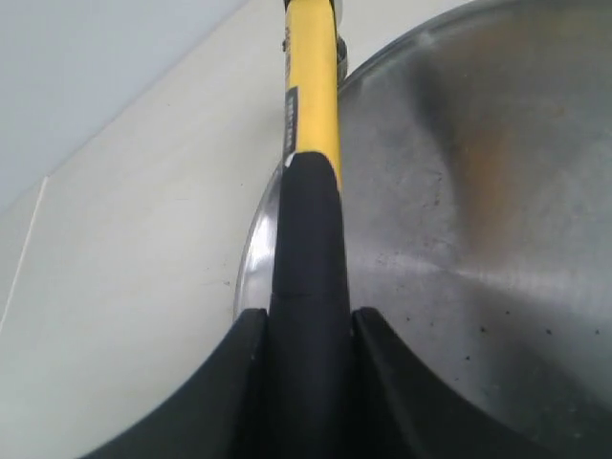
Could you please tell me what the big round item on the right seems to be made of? It seems to be made of metal.
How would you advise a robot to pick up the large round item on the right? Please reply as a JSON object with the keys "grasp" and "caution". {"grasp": "Pinch the rim firmly between the fingers and lift slowly.", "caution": "The surface looks smooth and may slip, so keep it level and avoid knocking the yellow-and-black object."}
Where along the depth axis is the point at (308, 248), counting from the camera in metres? 0.105
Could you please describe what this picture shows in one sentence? A black gripper with two dark fingers and a long yellow-and-black object in the middle of the view are seen over a pale surface, with a large, round, shiny grey dish on the right.
What's the length of the vector from the point at (308, 248) to the plate at (469, 240) in metres? 0.088
